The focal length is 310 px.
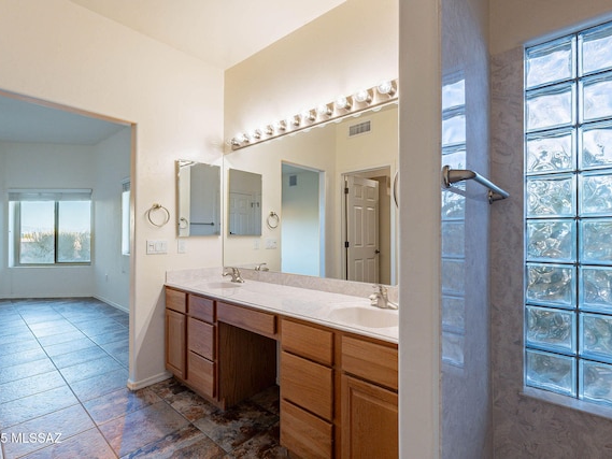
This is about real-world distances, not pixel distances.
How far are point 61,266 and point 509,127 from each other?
22.2 ft

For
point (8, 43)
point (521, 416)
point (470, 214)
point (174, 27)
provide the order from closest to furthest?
point (470, 214)
point (521, 416)
point (8, 43)
point (174, 27)

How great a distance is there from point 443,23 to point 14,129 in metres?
6.11

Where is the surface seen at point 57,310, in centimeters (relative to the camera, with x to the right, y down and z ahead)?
(-369, 120, 473)

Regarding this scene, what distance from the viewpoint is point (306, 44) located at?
2.32 metres

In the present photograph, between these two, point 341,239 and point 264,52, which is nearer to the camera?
point 341,239

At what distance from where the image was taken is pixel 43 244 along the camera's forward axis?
18.5 ft

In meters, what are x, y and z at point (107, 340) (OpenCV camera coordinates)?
(-2.16, 1.21, 3.46)

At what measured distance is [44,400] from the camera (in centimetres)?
226

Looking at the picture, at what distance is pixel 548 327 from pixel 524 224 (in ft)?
1.42

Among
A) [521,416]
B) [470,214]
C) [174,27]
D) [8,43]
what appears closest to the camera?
[470,214]

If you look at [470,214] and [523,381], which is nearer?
[470,214]

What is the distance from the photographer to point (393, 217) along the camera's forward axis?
1792 millimetres

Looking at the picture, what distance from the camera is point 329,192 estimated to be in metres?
2.15

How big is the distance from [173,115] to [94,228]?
4026mm

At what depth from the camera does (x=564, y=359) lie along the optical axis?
4.04 feet

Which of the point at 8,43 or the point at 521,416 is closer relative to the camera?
the point at 521,416

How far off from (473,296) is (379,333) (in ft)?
1.30

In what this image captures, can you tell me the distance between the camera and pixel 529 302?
1.31 meters

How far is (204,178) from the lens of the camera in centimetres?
283

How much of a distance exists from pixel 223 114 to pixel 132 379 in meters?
2.38

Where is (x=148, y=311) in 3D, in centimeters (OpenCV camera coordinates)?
(-124, 64, 250)

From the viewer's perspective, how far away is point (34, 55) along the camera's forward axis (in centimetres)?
198
